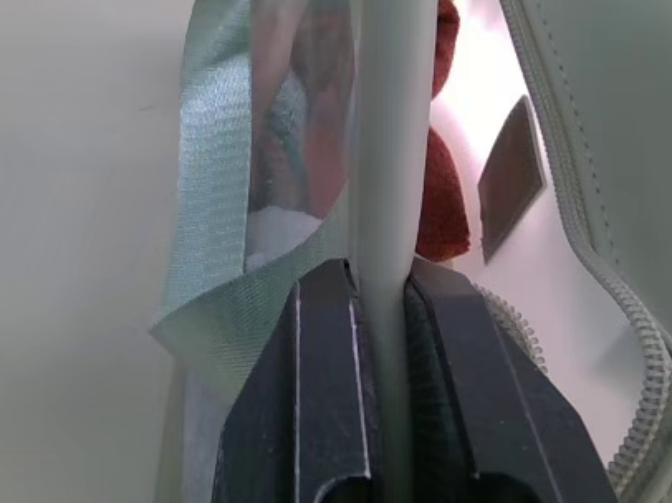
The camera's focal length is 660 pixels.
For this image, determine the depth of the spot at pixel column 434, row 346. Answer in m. 0.070 meters
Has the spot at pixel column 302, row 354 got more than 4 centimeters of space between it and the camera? yes
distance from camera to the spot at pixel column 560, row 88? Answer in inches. 4.8 inches
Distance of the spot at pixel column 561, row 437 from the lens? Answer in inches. 2.4 inches
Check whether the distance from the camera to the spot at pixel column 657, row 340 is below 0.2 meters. yes
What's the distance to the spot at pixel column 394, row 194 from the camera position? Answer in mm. 85 millimeters
